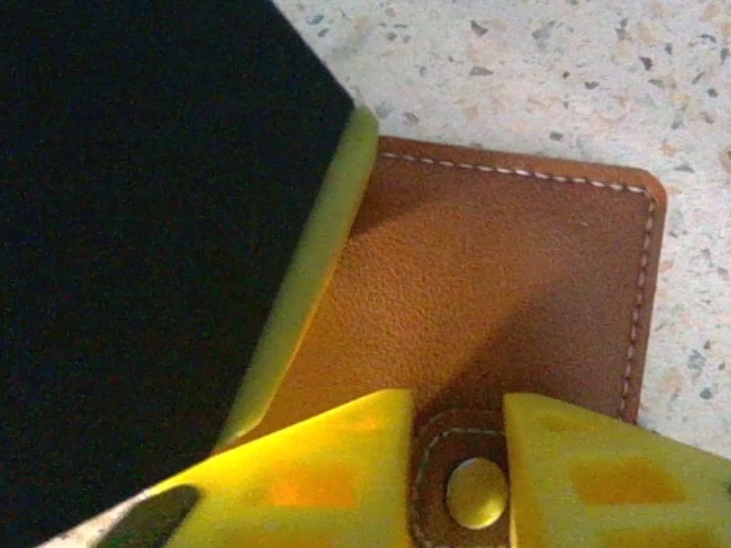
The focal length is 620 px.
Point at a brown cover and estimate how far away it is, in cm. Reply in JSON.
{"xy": [496, 273], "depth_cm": 9.8}
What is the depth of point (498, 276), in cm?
9.8
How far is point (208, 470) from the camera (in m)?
0.07
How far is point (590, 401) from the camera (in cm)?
9.9
